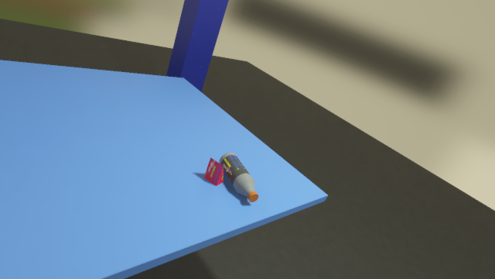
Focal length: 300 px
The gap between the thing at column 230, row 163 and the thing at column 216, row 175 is 0.019 metres.
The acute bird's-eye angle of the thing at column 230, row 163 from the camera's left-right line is 62°.
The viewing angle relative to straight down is 66°.
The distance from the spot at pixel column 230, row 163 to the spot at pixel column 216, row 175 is 0.067 metres.
